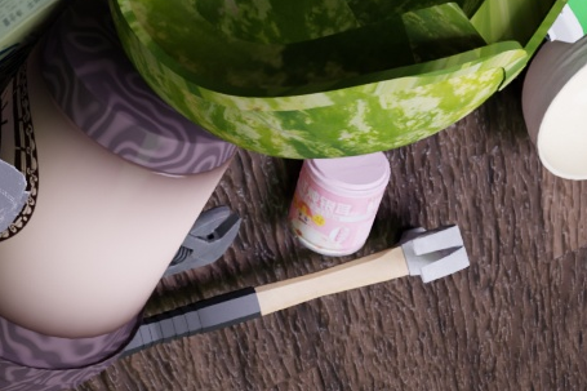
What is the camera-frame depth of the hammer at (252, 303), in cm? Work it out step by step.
Opposite edges: (138, 325), (465, 248)
Physical size across the line of sight ≈ 27.7 cm
Size in the image = √((465 - 138)² + (325 - 248)²) = 336 px
Focal length ≈ 1180 px
Distance from the camera = focal length · physical size / size in the image = 1180 · 27.7 / 336 = 97.3 cm
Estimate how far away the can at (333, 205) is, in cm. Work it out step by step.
Opposite edges: (338, 158), (338, 257)
Physical size across the line of sight ≈ 7.9 cm
Size in the image = 257 - 158 = 99 px
Distance from the camera = focal length · physical size / size in the image = 1180 · 7.9 / 99 = 94.2 cm
